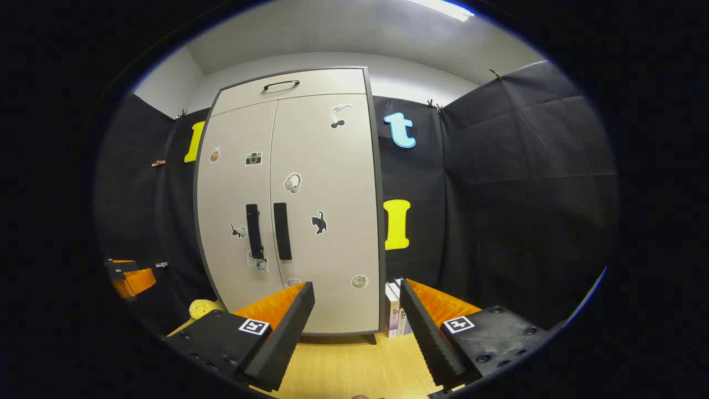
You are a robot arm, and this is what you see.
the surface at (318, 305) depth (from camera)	41.5 cm.
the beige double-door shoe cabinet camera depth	40.8 cm.
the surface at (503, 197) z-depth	64.2 cm.
